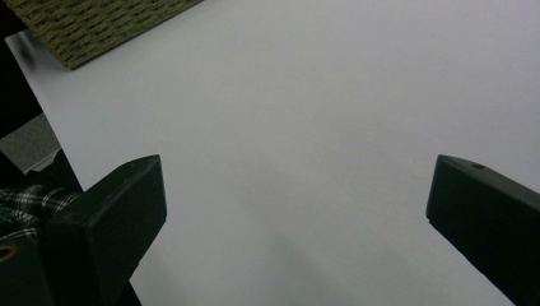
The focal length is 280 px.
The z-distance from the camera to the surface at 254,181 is 22.5 centimetres.
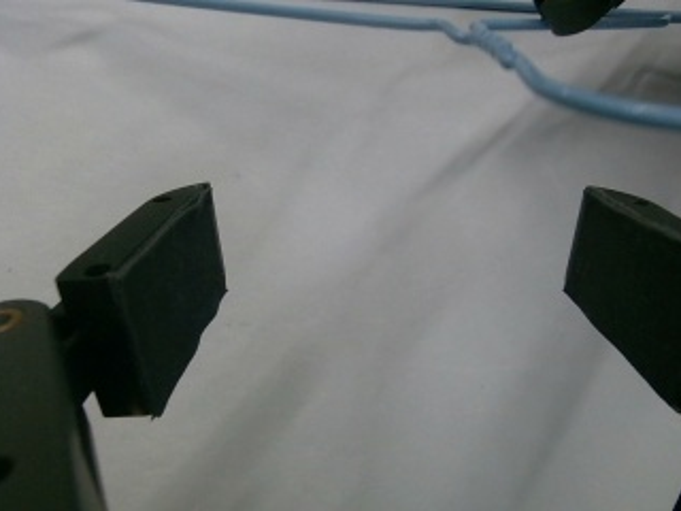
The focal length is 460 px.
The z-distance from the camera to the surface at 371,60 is 21.6 centimetres.
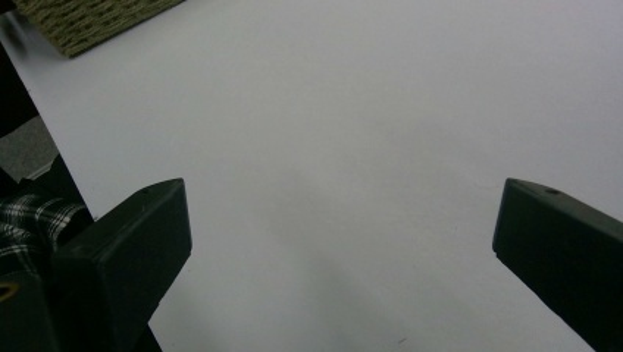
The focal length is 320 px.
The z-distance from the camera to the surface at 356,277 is 18.2 centimetres.
